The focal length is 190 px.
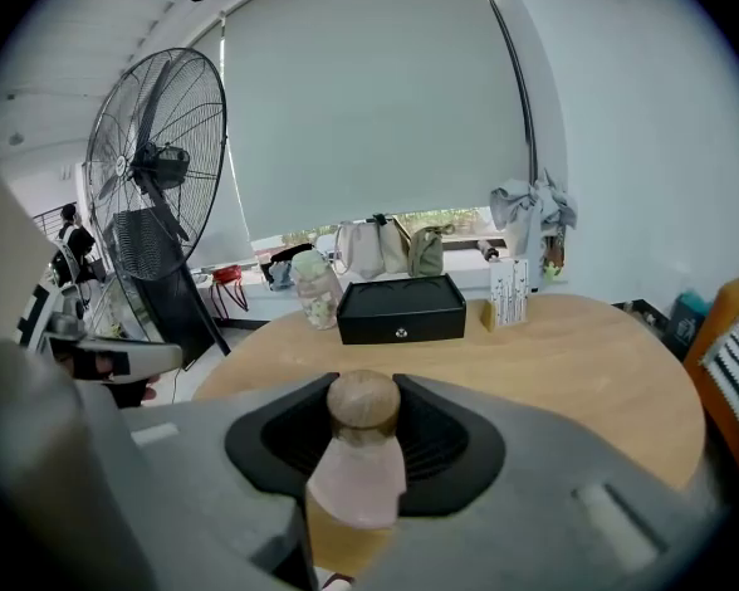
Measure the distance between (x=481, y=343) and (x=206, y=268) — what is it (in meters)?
1.941

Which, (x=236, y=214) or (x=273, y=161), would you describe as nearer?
(x=273, y=161)

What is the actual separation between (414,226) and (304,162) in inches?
27.18

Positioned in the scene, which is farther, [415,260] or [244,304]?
[244,304]

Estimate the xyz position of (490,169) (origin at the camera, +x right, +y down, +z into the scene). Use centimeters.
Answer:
(61.3, -62.5, 74.3)

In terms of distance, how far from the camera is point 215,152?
1.024 ft

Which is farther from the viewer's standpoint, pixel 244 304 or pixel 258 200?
pixel 244 304

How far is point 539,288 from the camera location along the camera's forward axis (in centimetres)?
63.1

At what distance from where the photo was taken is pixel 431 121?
67.7 centimetres

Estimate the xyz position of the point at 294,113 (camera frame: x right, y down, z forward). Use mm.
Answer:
(-399, -958, 718)

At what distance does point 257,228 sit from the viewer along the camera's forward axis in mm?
1072

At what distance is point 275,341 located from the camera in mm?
427

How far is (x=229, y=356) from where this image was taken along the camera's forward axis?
0.393 meters

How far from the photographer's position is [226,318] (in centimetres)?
127.6

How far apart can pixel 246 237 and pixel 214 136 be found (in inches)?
36.87

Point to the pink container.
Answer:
(357, 467)

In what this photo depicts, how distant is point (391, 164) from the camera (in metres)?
0.811

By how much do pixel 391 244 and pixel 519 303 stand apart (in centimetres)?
54.4
